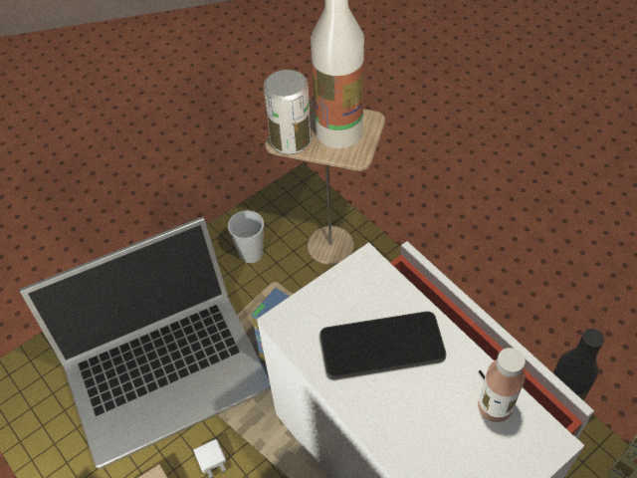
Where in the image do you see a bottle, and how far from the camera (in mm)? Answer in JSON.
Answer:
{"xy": [502, 385], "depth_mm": 872}

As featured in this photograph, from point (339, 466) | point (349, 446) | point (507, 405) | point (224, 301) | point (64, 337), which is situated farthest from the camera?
point (224, 301)

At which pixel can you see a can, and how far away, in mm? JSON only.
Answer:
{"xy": [288, 111], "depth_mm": 1124}

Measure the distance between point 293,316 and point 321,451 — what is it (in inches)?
9.44

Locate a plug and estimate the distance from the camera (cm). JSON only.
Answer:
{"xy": [210, 457], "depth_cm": 122.5}

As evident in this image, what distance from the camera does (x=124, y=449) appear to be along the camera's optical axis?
1242mm

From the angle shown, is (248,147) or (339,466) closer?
(339,466)

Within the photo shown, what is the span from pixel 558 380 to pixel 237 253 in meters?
0.699

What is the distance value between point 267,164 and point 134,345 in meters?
1.454

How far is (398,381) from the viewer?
3.220 feet

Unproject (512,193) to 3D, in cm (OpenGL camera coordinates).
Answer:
(66.3, 15.5, -260.7)

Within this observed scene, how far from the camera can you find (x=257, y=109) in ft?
9.523

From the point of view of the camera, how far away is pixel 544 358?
2.231 meters

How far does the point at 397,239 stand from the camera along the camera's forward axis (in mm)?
2510

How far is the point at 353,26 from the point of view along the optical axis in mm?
1051

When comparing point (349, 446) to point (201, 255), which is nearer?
point (349, 446)

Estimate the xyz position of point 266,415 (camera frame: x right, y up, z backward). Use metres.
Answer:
(-0.088, -0.297, -1.280)

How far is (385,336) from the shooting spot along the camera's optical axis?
1013 millimetres

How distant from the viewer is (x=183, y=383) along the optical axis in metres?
1.308

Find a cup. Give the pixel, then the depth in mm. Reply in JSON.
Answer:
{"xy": [245, 229], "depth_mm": 1462}

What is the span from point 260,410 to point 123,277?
1.055 ft
